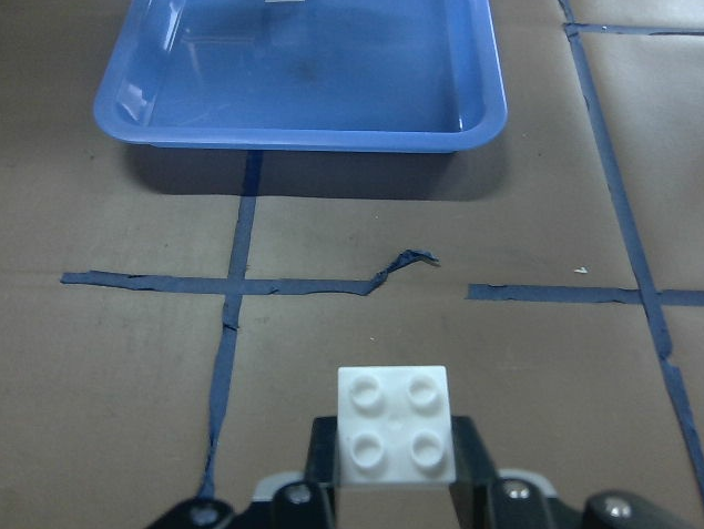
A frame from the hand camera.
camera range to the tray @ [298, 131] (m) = 0.31
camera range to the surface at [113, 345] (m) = 0.28
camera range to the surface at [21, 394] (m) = 0.27
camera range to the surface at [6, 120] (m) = 0.36
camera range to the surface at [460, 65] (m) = 0.38
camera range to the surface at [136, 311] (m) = 0.29
